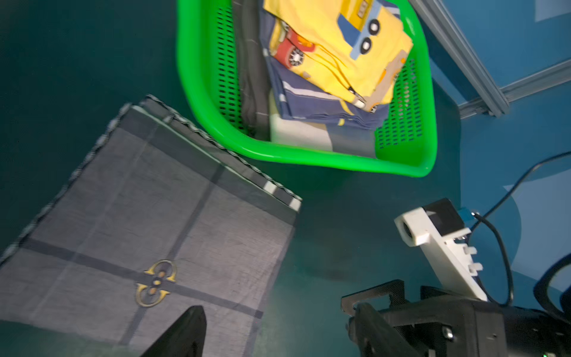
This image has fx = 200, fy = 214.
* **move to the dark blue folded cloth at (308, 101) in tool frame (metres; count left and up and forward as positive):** [-0.032, 0.060, 0.200]
